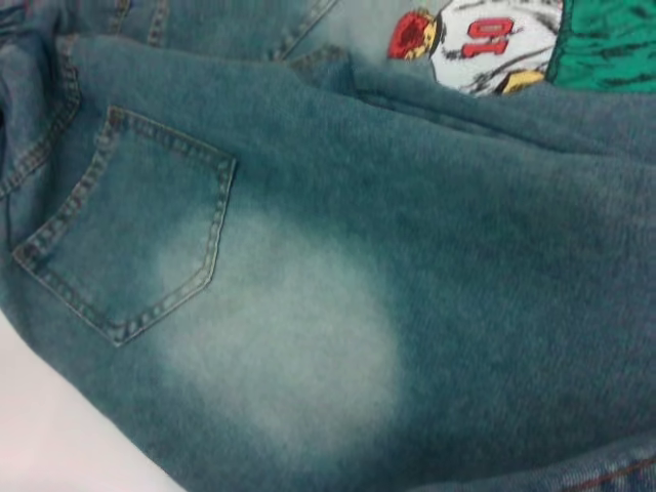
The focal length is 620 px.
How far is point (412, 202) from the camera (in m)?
0.268
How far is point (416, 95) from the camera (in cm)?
27.0
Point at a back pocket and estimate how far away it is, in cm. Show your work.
Location: (127, 237)
Endpoints: (78, 316), (195, 139)
Apparent span = sqrt((195 - 78)^2 + (316 - 139)^2) = 212 px
Real span: about 11.8 cm
Distance = focal length * real span / apparent span = 620 * 11.8 / 212 = 34.5 cm
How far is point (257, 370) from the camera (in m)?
0.284
